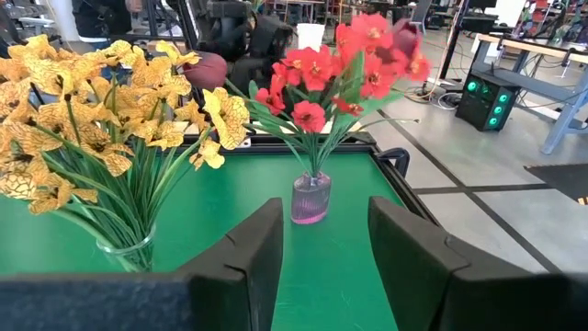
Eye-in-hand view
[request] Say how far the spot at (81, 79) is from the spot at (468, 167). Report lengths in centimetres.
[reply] Best guess: 271.1 centimetres.
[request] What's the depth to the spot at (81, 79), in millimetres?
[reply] Around 173 millimetres.
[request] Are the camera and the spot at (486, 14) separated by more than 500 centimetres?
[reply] no
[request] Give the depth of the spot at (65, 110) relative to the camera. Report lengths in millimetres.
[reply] That's 167 millimetres.
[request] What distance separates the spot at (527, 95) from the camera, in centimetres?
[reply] Estimated at 304.1 centimetres.
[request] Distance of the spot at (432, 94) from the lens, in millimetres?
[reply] I'd estimate 3819 millimetres.
